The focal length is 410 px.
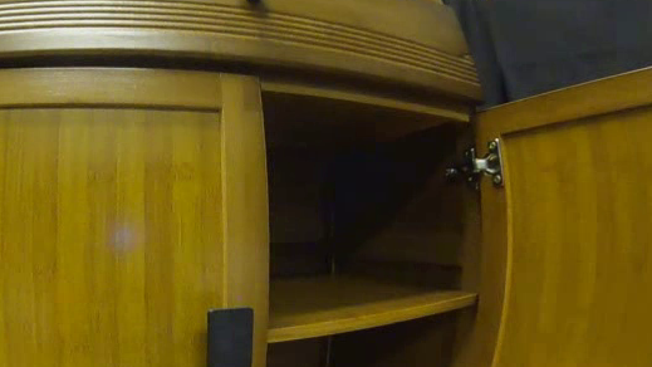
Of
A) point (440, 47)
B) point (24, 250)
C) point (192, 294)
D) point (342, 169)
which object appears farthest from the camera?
point (342, 169)

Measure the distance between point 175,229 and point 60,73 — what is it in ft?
0.469

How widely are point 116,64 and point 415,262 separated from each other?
435mm

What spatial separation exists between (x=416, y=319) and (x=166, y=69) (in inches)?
17.71

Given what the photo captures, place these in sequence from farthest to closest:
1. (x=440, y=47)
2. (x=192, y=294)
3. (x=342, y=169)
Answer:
1. (x=342, y=169)
2. (x=440, y=47)
3. (x=192, y=294)

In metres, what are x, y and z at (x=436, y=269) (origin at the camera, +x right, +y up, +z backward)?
(0.145, -0.112, -0.483)

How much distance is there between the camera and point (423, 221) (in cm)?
51.1

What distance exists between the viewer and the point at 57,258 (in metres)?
0.198

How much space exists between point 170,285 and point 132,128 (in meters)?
0.121

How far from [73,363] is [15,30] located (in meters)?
0.267

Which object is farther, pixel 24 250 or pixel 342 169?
pixel 342 169

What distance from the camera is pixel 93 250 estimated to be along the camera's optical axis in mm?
211

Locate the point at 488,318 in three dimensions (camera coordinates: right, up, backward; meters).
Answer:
(0.191, -0.150, -0.394)

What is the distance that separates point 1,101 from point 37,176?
6.4 centimetres

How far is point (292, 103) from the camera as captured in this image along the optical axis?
0.348m

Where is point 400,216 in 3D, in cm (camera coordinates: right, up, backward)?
(10.5, -4.8, -55.2)

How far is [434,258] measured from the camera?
1.608ft

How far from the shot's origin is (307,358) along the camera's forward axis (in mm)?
671

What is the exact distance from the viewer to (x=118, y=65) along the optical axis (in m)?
0.241

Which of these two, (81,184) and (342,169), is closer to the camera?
(81,184)

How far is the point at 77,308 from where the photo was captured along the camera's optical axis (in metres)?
0.201

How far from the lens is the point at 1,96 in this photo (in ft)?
0.617
